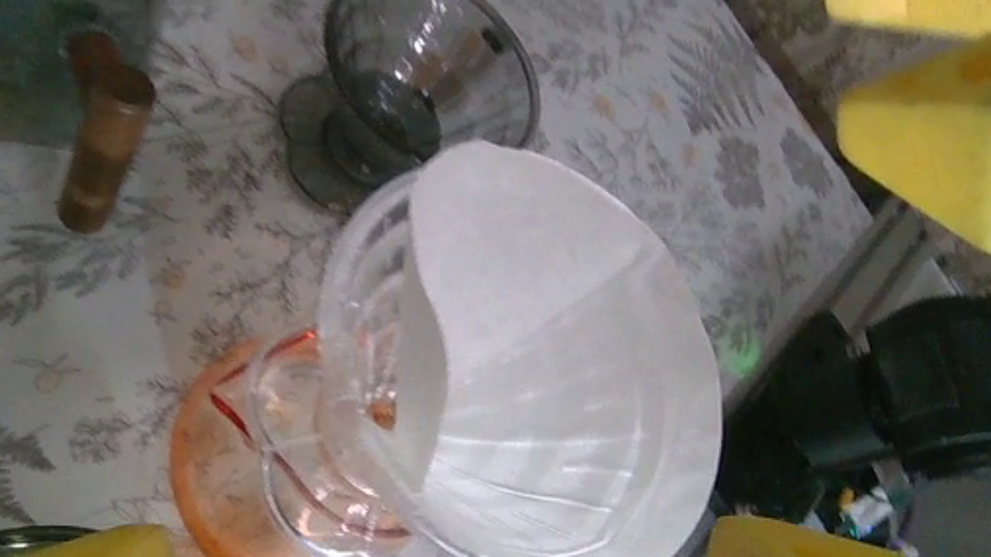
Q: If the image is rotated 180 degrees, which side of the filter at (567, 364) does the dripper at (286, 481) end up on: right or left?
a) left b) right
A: b
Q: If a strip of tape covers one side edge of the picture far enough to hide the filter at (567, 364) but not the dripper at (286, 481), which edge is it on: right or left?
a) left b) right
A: b
